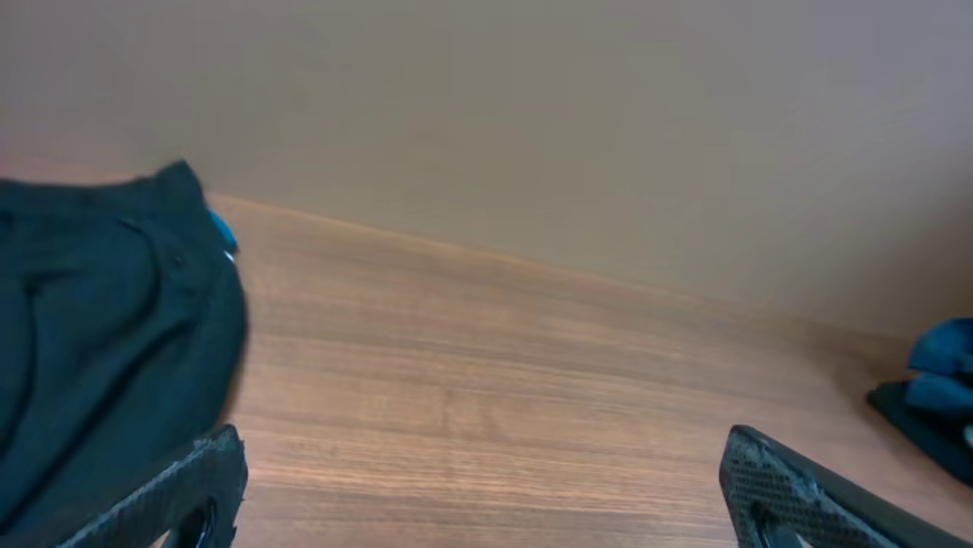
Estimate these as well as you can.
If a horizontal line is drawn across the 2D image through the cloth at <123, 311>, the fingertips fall below it.
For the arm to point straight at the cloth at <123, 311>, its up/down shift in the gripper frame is 91 mm down.
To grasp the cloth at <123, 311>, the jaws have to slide left.
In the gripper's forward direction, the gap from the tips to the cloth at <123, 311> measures 207 mm.
